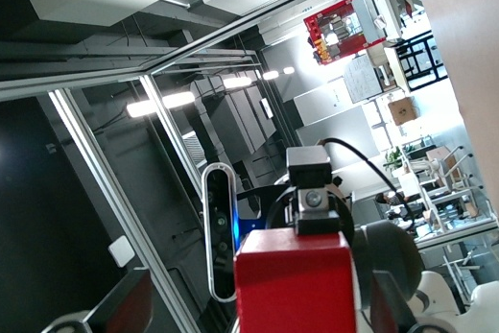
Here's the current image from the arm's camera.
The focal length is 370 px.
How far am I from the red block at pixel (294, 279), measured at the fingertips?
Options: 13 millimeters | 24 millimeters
13 millimeters
